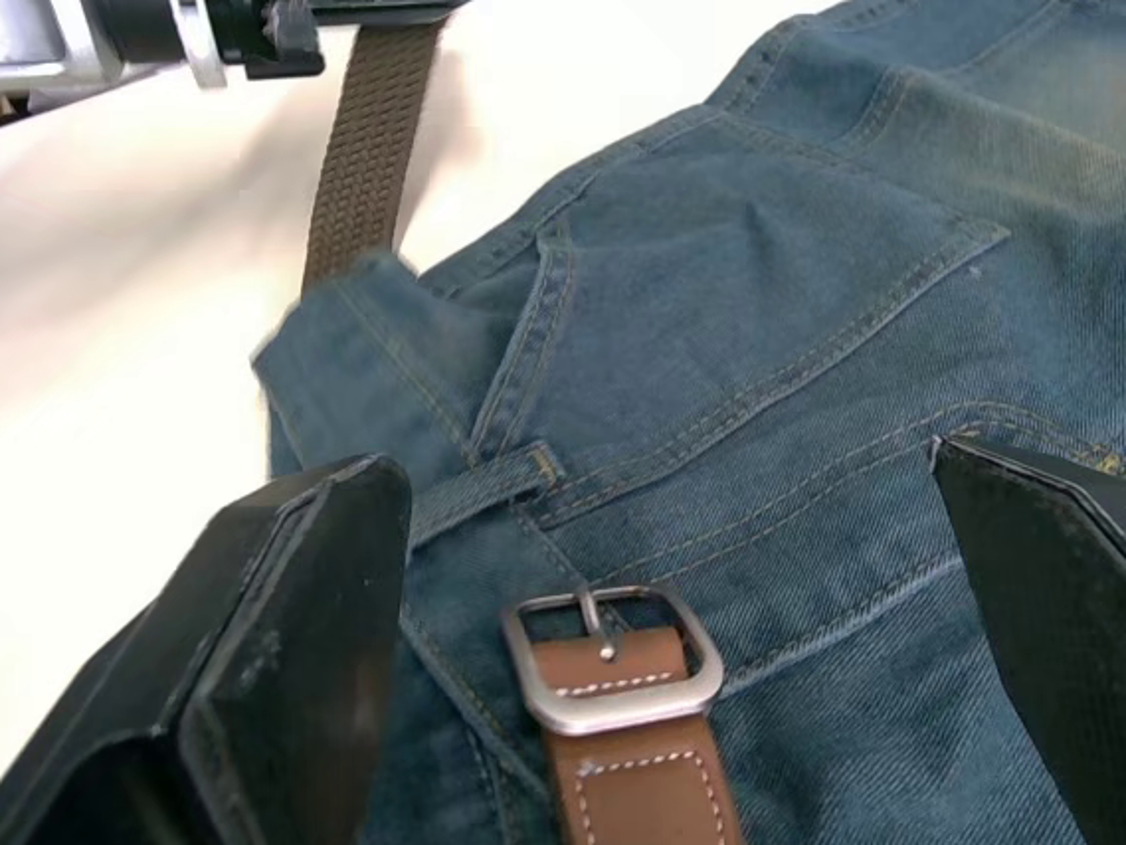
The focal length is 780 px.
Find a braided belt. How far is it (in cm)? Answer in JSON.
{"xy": [367, 153], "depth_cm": 30.1}
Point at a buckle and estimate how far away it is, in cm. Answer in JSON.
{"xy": [614, 656], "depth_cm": 16.7}
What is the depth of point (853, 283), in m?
0.257
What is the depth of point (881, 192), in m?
0.287
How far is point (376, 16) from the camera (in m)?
0.272
